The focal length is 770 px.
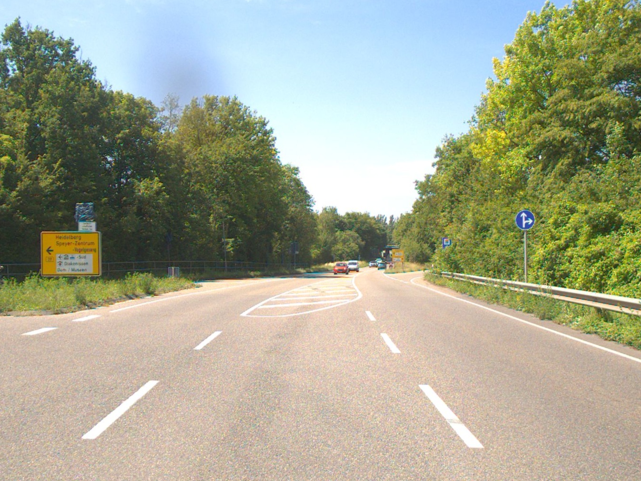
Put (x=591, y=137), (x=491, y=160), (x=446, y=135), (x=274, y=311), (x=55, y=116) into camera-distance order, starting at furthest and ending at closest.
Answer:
1. (x=446, y=135)
2. (x=55, y=116)
3. (x=491, y=160)
4. (x=591, y=137)
5. (x=274, y=311)

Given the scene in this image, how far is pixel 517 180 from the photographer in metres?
35.0

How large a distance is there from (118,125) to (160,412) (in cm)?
4582

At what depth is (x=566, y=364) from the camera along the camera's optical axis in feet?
35.5

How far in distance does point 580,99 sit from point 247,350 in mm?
25248

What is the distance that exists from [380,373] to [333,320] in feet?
26.1

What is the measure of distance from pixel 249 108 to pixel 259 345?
203ft

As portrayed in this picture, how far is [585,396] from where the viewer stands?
8283 mm

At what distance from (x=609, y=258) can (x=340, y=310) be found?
7684 millimetres

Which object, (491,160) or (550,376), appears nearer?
(550,376)

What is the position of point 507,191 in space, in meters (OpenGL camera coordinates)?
(9.06, 2.27, -37.29)

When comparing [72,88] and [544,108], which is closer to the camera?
[544,108]

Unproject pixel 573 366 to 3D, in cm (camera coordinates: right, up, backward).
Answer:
(349, -166, -1056)

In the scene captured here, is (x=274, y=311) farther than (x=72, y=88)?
No

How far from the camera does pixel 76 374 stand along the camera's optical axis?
31.2 ft

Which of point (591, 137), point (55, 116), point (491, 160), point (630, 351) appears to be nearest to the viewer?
point (630, 351)

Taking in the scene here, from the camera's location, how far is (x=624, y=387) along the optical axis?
892cm

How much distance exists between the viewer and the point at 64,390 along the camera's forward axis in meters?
8.39

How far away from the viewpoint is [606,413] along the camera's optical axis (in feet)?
24.5

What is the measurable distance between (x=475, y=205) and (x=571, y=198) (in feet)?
65.8

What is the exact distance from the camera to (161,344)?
41.5ft

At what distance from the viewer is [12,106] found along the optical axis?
4623 cm

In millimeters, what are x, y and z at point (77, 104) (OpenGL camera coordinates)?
(-14301, 7603, -45358)
